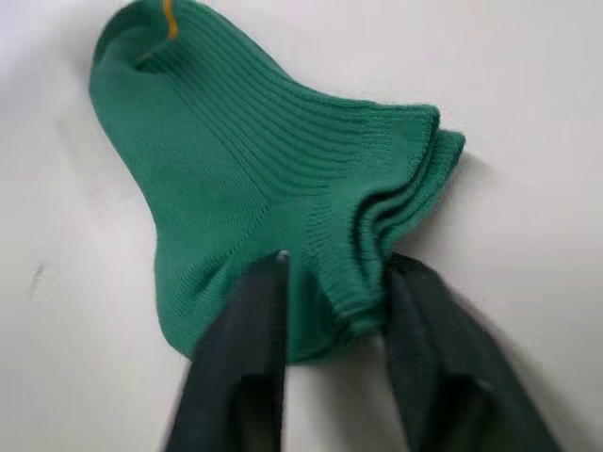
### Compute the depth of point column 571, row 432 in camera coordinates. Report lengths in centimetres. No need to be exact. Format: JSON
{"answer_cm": 7}

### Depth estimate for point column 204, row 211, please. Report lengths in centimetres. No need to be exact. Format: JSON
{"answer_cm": 13}

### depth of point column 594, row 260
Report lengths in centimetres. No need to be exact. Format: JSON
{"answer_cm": 8}

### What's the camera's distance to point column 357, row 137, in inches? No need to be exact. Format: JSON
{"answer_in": 4}

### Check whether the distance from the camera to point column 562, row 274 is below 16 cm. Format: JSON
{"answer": true}

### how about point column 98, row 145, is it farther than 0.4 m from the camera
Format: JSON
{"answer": false}

